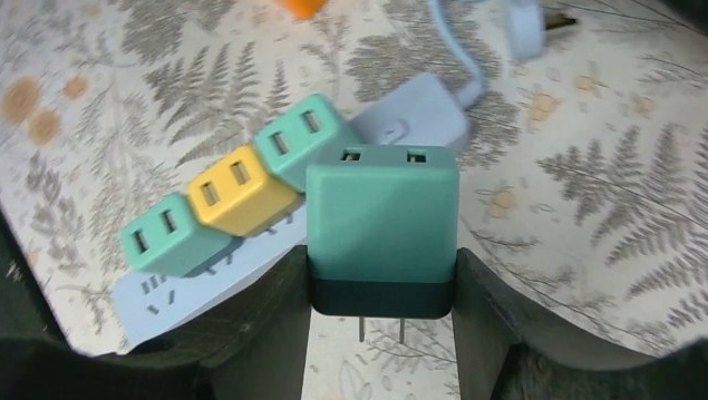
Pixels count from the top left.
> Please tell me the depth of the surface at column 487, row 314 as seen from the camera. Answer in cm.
Roughly 9.2 cm from the viewpoint.
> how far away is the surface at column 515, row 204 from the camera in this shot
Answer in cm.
Approximately 25.8 cm.
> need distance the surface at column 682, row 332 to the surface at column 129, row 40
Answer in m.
Around 0.409 m, point to point.
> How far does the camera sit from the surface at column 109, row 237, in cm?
34.0 cm.
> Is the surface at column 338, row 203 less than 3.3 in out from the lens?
no
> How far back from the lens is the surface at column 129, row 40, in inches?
Roughly 14.9 in.
